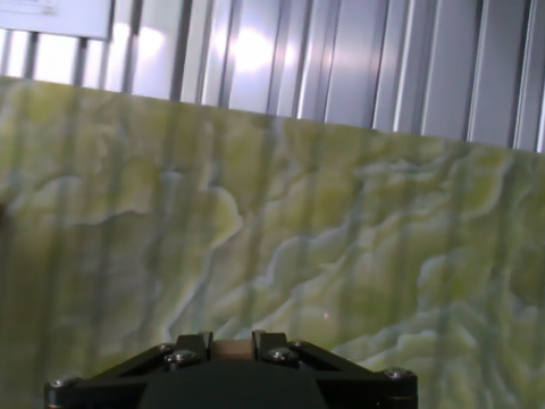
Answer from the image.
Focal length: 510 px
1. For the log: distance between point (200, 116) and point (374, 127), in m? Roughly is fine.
0.14 m
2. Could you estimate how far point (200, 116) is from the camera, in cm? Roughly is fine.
42 cm
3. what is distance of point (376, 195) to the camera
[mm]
429 mm
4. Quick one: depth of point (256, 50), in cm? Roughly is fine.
42 cm
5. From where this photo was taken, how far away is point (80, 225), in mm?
410 mm
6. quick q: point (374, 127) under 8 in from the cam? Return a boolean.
false
